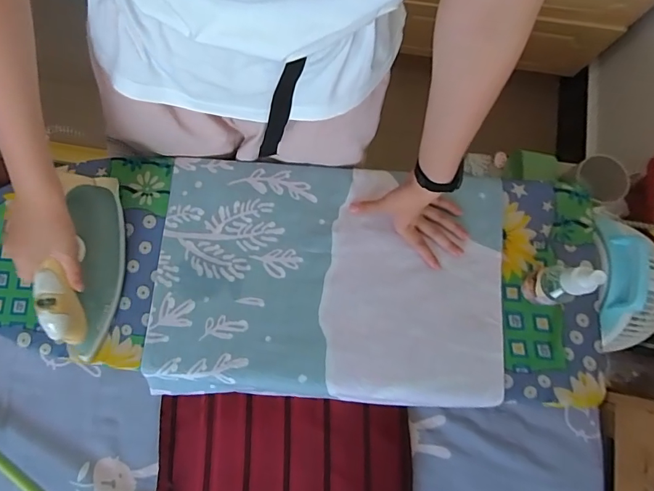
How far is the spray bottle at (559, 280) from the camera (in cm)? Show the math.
Edges: (522, 290), (607, 276)
Physical size ≈ 10.5 cm
Size in the image = sqrt((607 - 522)^2 + (290 - 276)^2) = 86 px
Focal length ≈ 430 px
Depth = focal length * physical size / size in the image = 430 * 10.5 / 86 = 52.5 cm
